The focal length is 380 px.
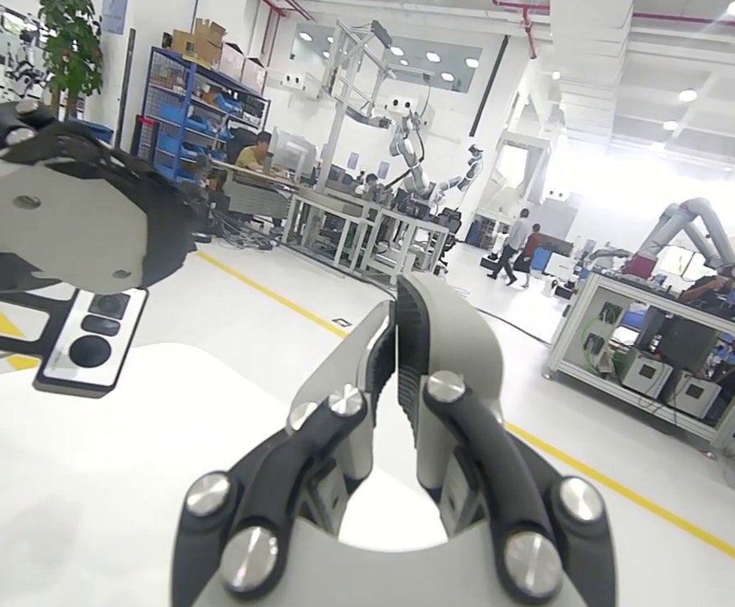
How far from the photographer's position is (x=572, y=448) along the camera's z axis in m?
1.977

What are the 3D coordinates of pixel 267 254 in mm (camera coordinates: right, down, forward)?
(-1002, -500, 3868)

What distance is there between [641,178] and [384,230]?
4386 millimetres

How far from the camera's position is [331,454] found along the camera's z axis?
0.077 meters

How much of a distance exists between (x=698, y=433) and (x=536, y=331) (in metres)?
1.871

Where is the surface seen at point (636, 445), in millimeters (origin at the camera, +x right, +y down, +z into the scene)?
(1705, 897, 2227)

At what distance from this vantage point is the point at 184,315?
7.189 ft

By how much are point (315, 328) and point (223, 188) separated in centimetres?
212.1

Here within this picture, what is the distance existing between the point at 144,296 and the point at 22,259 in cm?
11.2

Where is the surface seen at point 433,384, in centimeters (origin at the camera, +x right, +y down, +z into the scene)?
(1.6, 1.9, 8.5)

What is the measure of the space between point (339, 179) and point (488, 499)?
4514 mm

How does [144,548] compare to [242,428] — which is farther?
[242,428]

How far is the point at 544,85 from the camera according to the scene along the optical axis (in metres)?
5.721

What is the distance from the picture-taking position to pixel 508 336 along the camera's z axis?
3713 mm

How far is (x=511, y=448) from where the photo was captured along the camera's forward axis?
7.1 cm

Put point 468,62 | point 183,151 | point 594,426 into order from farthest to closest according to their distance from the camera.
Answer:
point 468,62 → point 183,151 → point 594,426

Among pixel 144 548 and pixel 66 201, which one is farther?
pixel 144 548

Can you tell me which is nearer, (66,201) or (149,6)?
(66,201)

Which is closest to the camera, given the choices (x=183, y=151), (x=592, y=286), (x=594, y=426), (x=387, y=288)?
(x=594, y=426)

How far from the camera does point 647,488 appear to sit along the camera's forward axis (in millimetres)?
1827

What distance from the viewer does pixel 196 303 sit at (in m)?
2.381

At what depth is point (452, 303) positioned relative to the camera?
0.103 metres

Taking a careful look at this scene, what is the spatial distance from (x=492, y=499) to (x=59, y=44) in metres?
5.958
